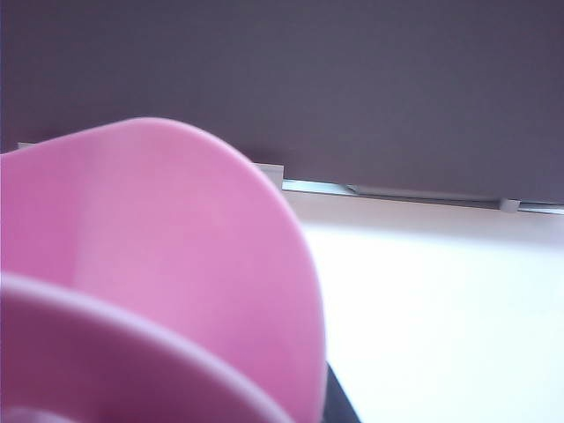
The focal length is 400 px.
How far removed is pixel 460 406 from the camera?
0.283 meters

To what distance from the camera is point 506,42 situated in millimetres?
471

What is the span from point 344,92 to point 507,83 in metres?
0.198

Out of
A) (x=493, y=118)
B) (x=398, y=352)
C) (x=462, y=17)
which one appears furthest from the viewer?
(x=493, y=118)

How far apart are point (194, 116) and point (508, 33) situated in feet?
1.322

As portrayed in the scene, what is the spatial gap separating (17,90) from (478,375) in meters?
0.653

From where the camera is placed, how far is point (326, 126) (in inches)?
21.52

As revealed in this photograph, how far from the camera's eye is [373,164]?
1.867 ft

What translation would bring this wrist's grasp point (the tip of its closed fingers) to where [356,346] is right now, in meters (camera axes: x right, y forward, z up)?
(0.066, 0.232, -0.074)

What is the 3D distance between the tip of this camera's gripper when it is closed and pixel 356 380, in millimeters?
229

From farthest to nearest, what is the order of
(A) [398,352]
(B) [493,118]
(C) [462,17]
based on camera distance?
1. (B) [493,118]
2. (C) [462,17]
3. (A) [398,352]

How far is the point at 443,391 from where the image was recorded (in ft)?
0.964

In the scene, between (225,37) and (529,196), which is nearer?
(225,37)

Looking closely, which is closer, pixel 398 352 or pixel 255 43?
pixel 398 352

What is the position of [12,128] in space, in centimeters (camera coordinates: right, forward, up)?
(-40.4, 59.1, 12.1)

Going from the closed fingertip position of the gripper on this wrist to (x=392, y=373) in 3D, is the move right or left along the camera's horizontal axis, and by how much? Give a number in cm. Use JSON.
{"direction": "right", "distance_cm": 8.9}

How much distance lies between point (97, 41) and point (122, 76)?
0.049m

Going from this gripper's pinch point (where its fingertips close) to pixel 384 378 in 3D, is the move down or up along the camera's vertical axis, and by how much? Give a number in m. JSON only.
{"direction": "down", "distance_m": 0.088}

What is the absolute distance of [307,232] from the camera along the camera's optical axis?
50.1 centimetres

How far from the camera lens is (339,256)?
45.5cm

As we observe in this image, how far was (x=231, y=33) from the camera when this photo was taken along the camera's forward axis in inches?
19.62

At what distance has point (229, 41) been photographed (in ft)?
1.652

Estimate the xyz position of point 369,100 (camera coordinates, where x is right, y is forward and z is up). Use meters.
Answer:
(0.108, 0.525, 0.143)

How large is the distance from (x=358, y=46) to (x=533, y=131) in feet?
0.835

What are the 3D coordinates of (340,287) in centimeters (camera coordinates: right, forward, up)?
(5.4, 40.1, -7.8)

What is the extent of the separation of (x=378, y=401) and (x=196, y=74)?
0.437 metres
